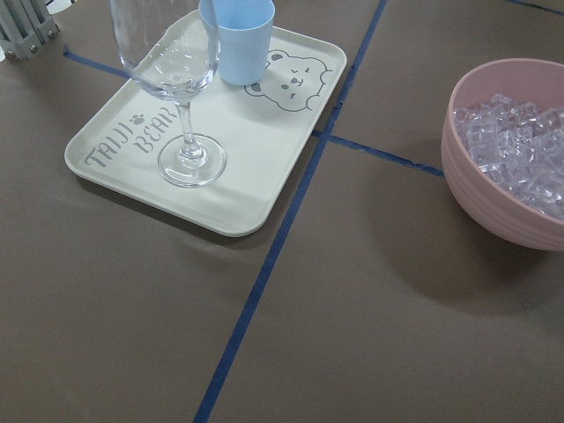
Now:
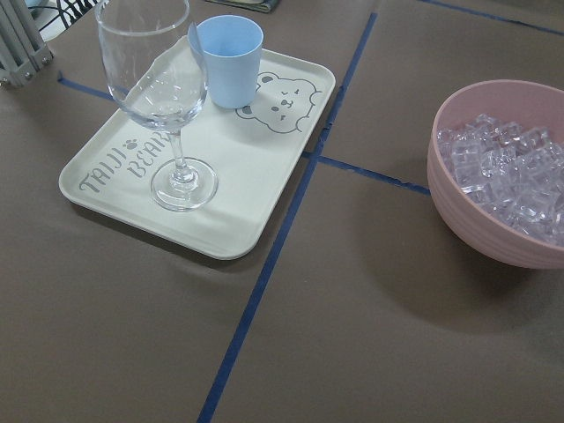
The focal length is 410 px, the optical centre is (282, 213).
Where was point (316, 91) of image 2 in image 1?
[327, 70]
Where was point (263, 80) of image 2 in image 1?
[273, 58]
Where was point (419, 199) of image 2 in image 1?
[432, 180]
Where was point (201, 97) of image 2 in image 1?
[212, 67]
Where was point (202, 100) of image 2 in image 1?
[213, 71]
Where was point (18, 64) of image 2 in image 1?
[24, 36]
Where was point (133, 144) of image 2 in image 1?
[140, 120]
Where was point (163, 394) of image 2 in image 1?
[170, 369]
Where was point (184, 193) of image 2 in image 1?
[192, 169]
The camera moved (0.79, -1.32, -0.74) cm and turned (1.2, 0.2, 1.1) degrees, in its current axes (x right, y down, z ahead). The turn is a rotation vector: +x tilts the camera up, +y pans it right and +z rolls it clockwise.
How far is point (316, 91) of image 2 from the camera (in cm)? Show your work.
Match in image 1: (327, 70)
Lens distortion: small
Corrected for the turn = (327, 70) rotated by (-1.2, -0.2, -1.1) degrees = (323, 79)
Parallax in y = 79 - 91 = -12 px
Pixels from centre = 79 - 213 = -134 px
Depth = (focal length * move down - pixels from centre * move ahead) / parallax = (410 * (-1.32) - (-134) * (-0.74)) / (-12) = (-541.2 - 99.16) / (-12) = -640.36 / (-12) = 53.4 cm
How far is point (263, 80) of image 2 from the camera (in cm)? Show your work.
Match in image 1: (273, 58)
Lens distortion: small
Corrected for the turn = (273, 58) rotated by (-1.2, -0.2, -1.1) degrees = (269, 68)
Parallax in y = 68 - 80 = -12 px
Pixels from centre = 68 - 213 = -145 px
Depth = (focal length * move down - pixels from centre * move ahead) / parallax = (410 * (-1.32) - (-145) * (-0.74)) / (-12) = (-541.2 - 107.3) / (-12) = -648.5 / (-12) = 54.0 cm
